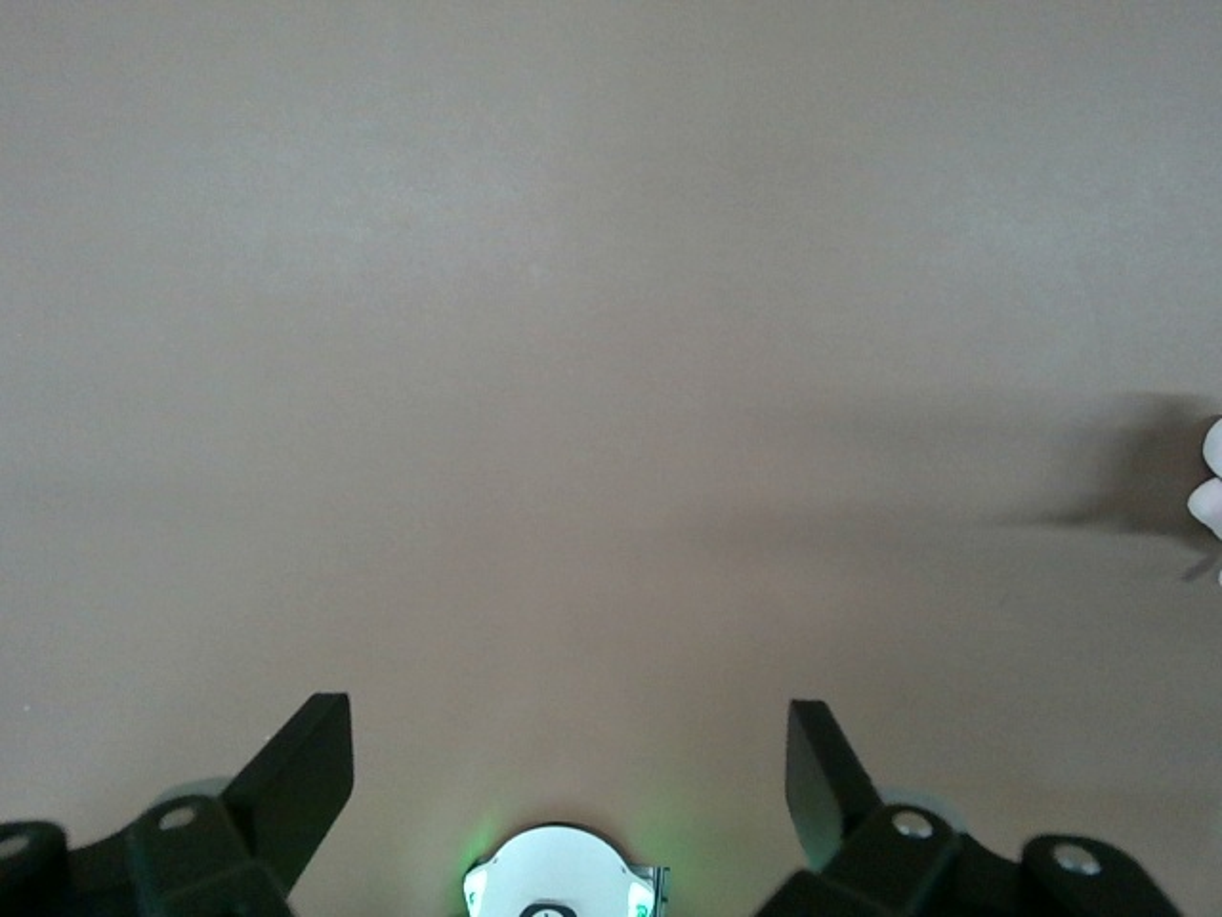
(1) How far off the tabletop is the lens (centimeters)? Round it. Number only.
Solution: 59
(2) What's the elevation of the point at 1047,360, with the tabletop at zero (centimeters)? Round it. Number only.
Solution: 0
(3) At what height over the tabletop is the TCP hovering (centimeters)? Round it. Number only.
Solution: 44
